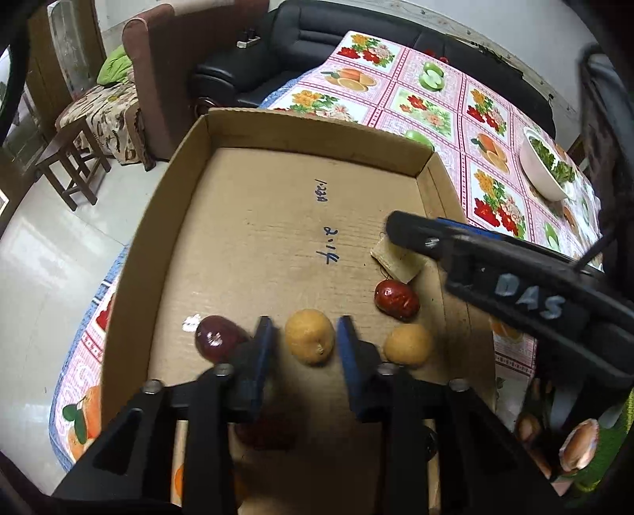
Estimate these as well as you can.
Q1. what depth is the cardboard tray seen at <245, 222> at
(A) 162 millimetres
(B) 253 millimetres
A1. (A)

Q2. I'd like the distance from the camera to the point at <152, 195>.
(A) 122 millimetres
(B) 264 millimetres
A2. (A)

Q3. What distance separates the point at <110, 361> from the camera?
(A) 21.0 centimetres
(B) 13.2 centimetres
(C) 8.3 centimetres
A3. (C)

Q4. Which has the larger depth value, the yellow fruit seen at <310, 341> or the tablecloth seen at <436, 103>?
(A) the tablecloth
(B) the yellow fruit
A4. (A)

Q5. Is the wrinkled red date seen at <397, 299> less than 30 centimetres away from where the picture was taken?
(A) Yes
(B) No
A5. (A)

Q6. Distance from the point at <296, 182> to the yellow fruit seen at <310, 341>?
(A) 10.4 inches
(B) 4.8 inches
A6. (B)

